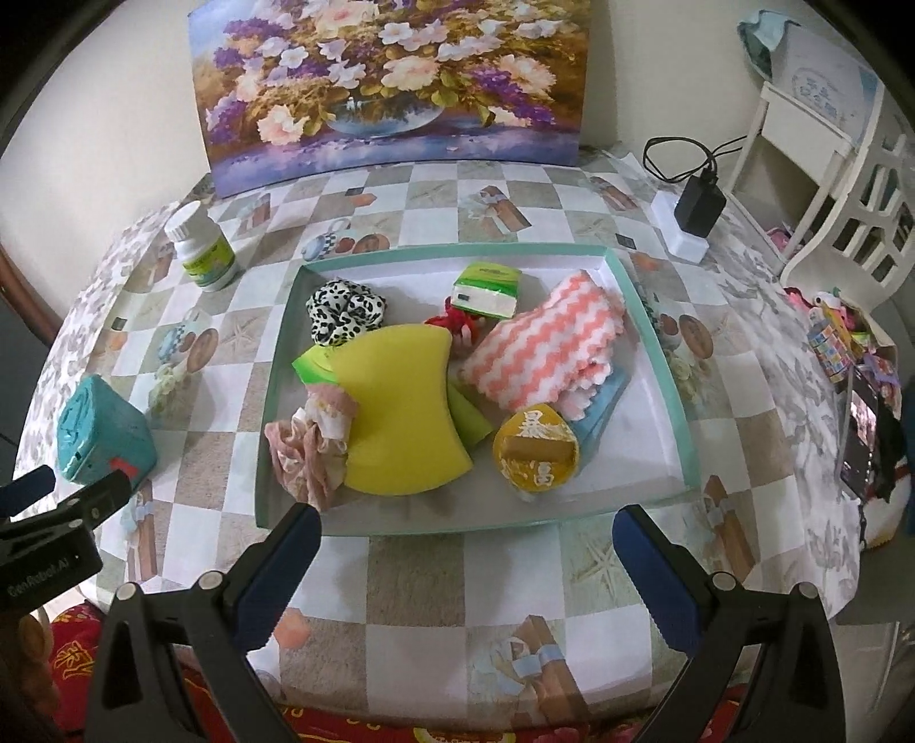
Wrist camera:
The fluffy cloth at [548, 354]: how wide? I need it in centimetres. Digits only.
Answer: 7.4
Estimate how far from the lens the yellow curved sponge is. I need it in centimetres. Digits only.
Answer: 19.2
At what distance from the camera does the fluffy cloth at [548, 354] appear? I need it in centimetres. Digits only.
Answer: 21.3
Camera distance of the shallow tray? I need it in centimetres. Digits only.
Answer: 23.0
